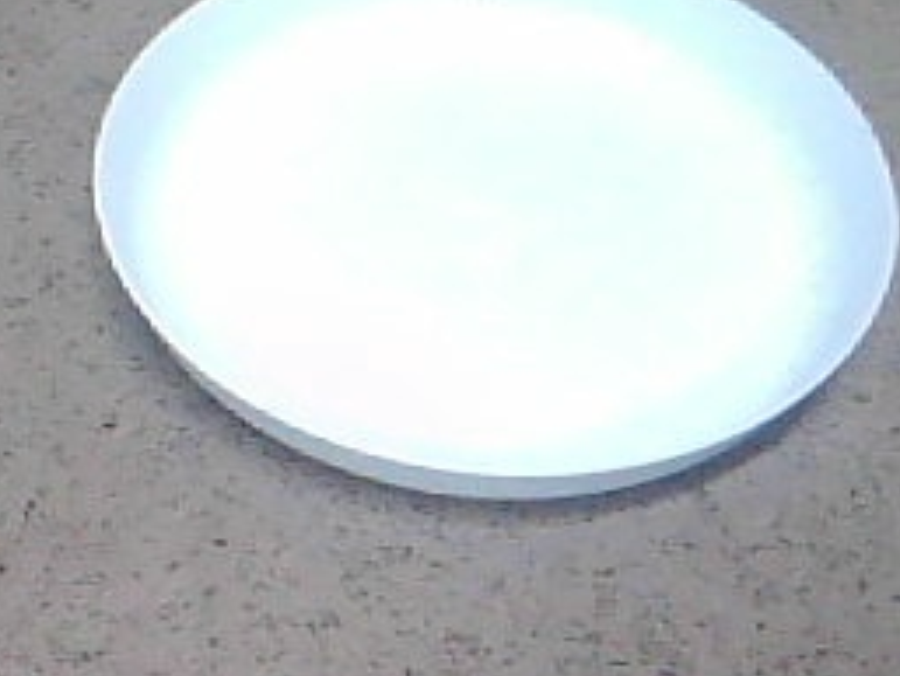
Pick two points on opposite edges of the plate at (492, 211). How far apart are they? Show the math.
True size ~ 17.9 cm
Edges: (99, 215), (898, 215)
Size in pixels = 898 - 99 = 799 px
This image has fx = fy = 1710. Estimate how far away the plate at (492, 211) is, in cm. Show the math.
Depth = focal length * true size / size in pixels = 1710 * 17.9 / 799 = 38.3 cm
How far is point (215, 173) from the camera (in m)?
0.41
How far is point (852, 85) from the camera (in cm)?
43.3
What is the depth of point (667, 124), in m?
0.42
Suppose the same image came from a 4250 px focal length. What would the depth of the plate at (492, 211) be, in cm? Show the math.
Depth = focal length * true size / size in pixels = 4250 * 17.9 / 799 = 95.2 cm
